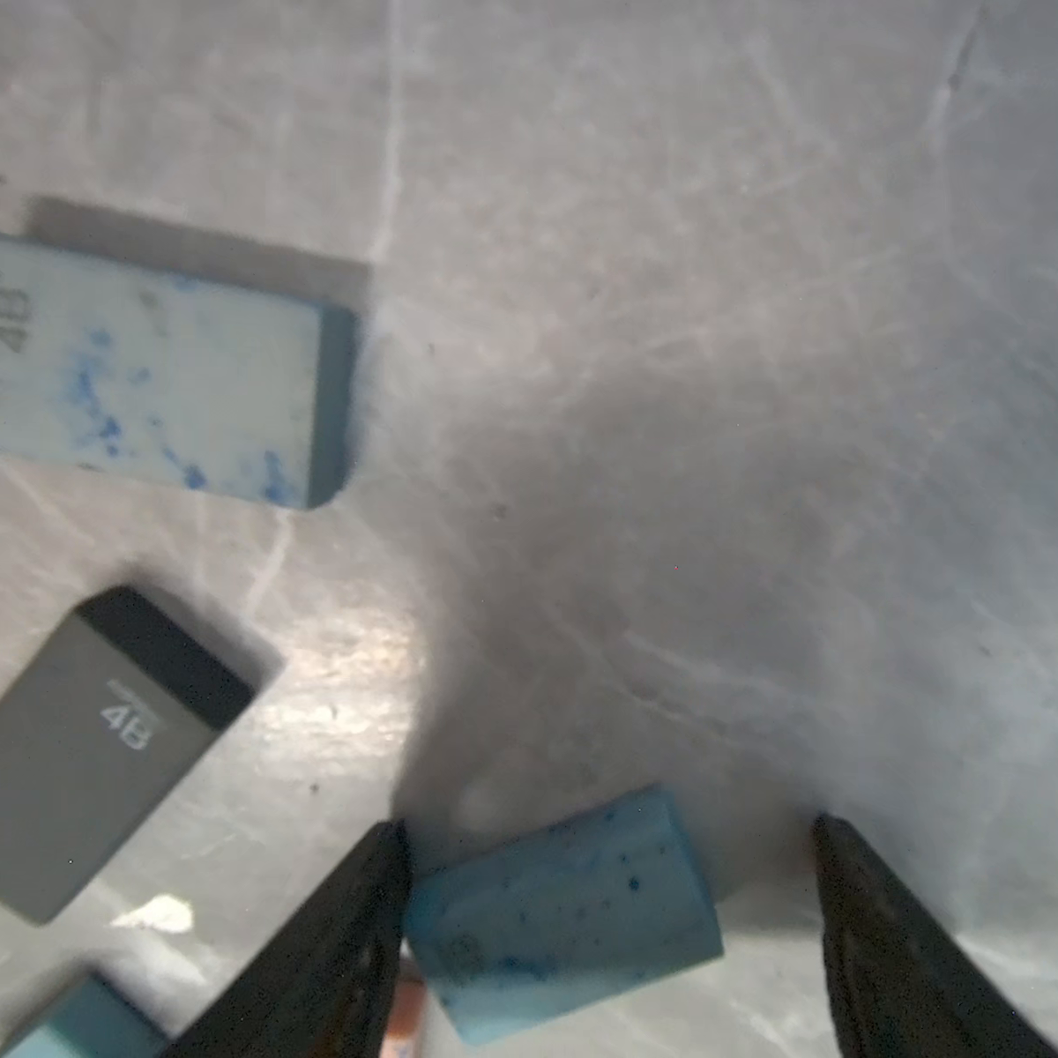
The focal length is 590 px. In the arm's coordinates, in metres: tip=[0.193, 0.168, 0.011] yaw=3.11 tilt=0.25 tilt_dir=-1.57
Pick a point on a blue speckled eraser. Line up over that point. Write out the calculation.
Blue speckled eraser: pixel (564, 915)
Where the gripper would land: (617, 855)
Gap right in the picture ≈ -0.008 m
Gap up in the picture ≈ -0.004 m
Picture right, in the arm's axes = (cos(yaw), sin(yaw)) = (cos(3.11), sin(3.11)) = (-1.000, 0.032)
Picture up, in the arm's axes = (-sin(yaw), cos(yaw)) = (-0.032, -1.000)
Move = gap right × picture right + gap up × picture up = -0.008 × (-1.000, 0.032) + (-0.004) × (-0.032, -1.000) = (0.008, 0.004) m
New position = tip + move = (0.193, 0.168) + (0.008, 0.004) = (0.201, 0.172) m
Length of the move = √(0.008² + 0.004²) = 0.009 m
Lined up before the move (within 0.02 m)? 0.009 < 0.02, so yes
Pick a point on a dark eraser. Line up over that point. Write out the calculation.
Dark eraser: pixel (79, 750)
Where the gripper would land: (617, 855)
Gap right in the picture ≈ -0.076 m
Gap up in the picture ≈ 0.022 m
Picture right, in the arm's axes = (cos(yaw), sin(yaw)) = (cos(3.11), sin(3.11)) = (-1.000, 0.032)
Picture up, in the arm's axes = (-sin(yaw), cos(yaw)) = (-0.032, -1.000)
Move = gap right × picture right + gap up × picture up = -0.076 × (-1.000, 0.032) + 0.022 × (-0.032, -1.000) = (0.075, -0.024) m
New position = tip + move = (0.193, 0.168) + (0.075, -0.024) = (0.268, 0.144) m
Length of the move = √(0.075² + (-0.024)²) = 0.079 m
Lined up before the move (within 0.02 m)? 0.079 ≥ 0.02, so no
